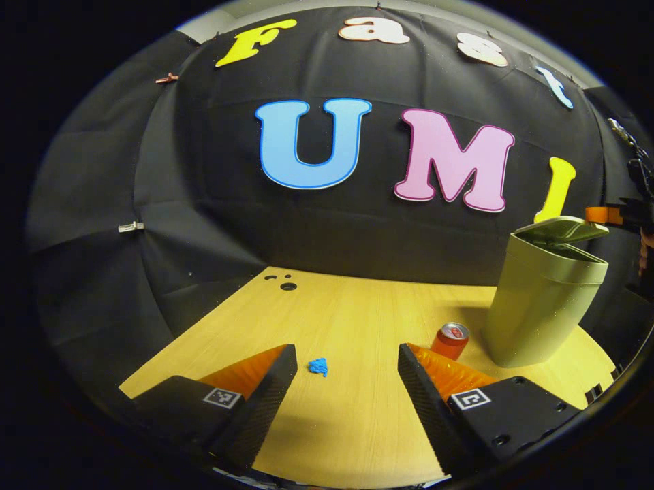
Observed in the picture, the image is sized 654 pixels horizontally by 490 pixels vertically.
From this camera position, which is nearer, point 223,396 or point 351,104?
point 223,396

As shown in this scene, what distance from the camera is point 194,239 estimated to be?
0.686 metres

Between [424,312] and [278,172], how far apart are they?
61.2 cm

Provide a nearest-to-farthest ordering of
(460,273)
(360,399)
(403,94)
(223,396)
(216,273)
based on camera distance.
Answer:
(223,396) < (360,399) < (403,94) < (460,273) < (216,273)

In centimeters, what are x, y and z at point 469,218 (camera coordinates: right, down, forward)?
(41.9, -9.4, 54.0)

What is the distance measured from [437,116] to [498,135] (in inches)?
7.79

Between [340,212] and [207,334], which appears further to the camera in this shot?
[340,212]

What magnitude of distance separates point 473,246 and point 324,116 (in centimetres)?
63.1

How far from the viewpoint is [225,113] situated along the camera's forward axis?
0.554 m

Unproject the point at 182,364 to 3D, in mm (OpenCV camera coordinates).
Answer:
(-282, 251, 285)

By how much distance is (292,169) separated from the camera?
59.7 cm

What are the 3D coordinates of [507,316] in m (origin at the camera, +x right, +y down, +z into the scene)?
(0.342, 0.156, 0.289)

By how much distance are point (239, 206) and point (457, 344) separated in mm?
730

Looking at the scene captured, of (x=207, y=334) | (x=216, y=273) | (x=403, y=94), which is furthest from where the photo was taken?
(x=216, y=273)

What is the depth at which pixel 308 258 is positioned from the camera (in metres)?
0.731

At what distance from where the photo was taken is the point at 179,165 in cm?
60.9

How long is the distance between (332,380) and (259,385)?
282mm

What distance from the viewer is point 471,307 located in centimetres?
50.6

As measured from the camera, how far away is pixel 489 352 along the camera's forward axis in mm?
315

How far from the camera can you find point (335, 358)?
361mm

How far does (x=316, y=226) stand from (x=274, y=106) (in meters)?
0.457

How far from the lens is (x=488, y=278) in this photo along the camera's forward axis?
0.590 metres

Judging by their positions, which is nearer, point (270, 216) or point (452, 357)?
point (452, 357)
